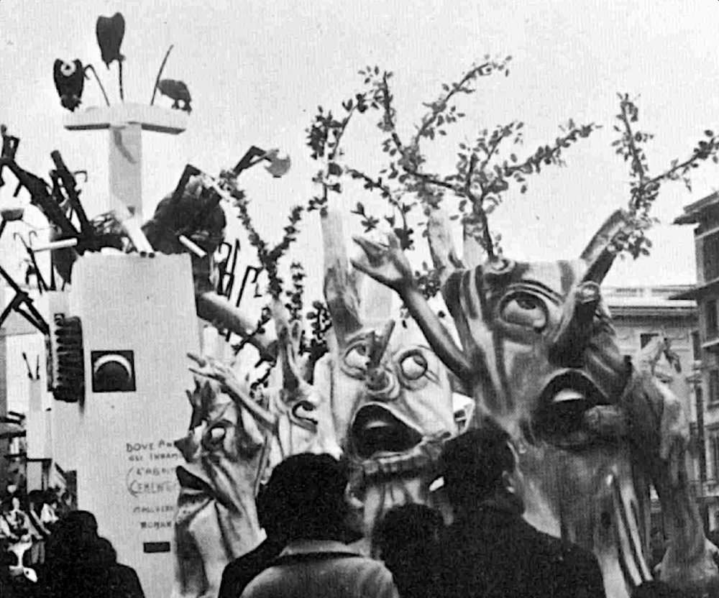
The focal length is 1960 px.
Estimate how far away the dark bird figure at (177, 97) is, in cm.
671.5
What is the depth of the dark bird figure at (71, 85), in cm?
675.4
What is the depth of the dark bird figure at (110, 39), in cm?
660.9
